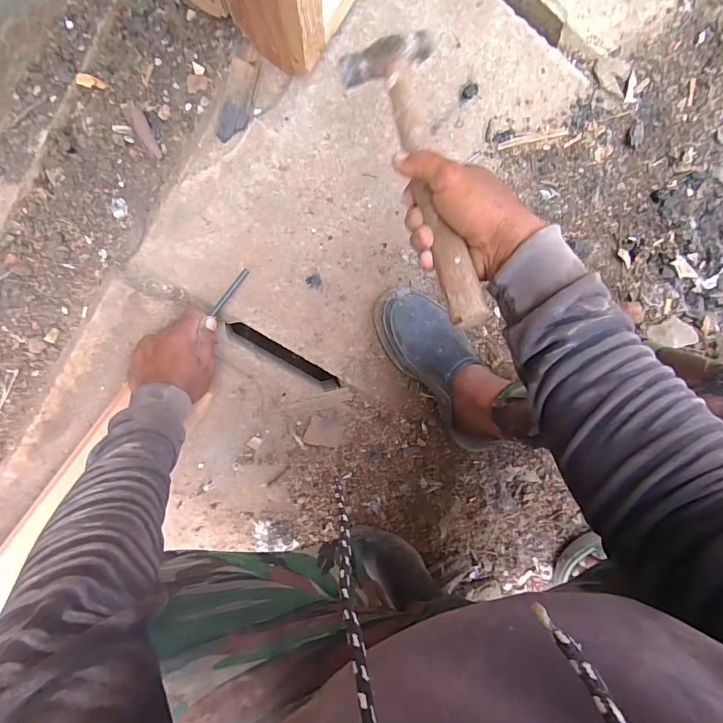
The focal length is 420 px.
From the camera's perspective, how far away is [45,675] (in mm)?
232

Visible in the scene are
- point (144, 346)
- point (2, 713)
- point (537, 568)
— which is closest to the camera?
point (2, 713)

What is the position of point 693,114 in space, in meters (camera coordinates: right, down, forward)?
(0.501, -0.372, 0.634)

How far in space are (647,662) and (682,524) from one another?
0.114 meters

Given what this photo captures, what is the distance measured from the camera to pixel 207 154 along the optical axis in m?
0.561

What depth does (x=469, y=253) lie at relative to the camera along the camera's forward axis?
1.202 ft

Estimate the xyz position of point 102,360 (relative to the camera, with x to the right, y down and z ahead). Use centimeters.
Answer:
(-36.6, -0.2, 59.5)

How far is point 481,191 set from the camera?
0.338m

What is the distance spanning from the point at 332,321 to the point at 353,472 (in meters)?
0.246

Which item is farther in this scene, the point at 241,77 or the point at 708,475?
the point at 241,77

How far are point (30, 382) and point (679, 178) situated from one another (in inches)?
39.56

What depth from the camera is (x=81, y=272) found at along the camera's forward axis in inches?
23.06

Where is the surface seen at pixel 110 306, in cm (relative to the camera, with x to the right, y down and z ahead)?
(-34.5, -7.6, 57.9)

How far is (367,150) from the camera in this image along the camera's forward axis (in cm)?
59.3

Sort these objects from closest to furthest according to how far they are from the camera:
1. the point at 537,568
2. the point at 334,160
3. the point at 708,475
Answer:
1. the point at 708,475
2. the point at 334,160
3. the point at 537,568

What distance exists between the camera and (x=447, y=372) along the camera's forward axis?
1.892 ft

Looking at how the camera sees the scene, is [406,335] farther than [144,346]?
Yes

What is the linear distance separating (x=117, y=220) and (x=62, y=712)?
551mm

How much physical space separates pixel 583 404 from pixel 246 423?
1.575 feet

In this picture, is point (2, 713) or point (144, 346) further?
point (144, 346)

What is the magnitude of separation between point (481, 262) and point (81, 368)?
1.819ft

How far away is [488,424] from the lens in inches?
22.13

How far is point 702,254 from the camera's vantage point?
0.664 meters
